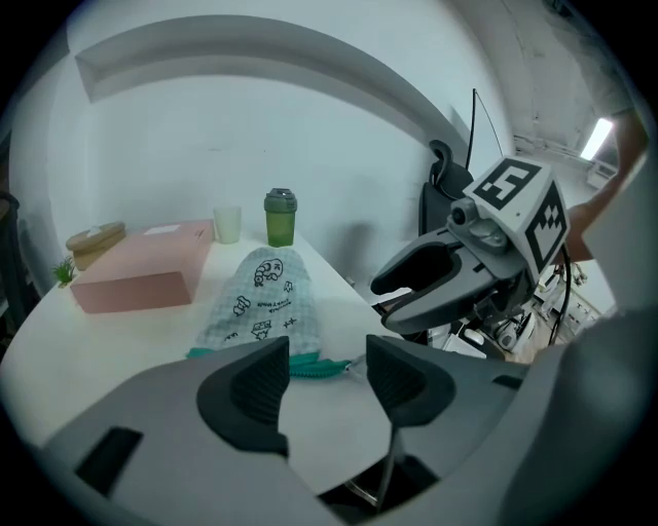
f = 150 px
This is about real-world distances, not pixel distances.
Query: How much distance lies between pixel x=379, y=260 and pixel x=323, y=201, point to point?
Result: 59.9 centimetres.
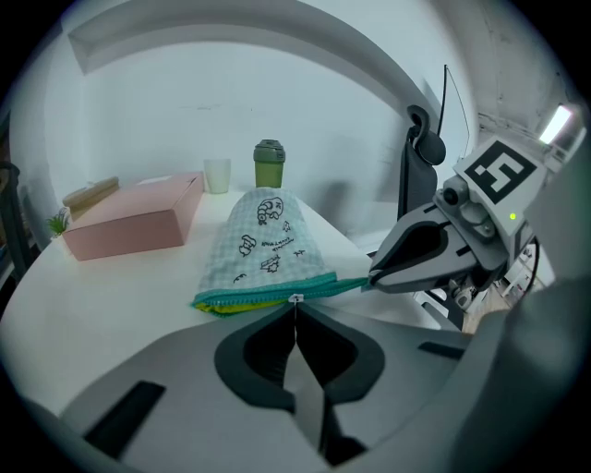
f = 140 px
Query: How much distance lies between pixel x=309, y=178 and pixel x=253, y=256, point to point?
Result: 62.5 centimetres.
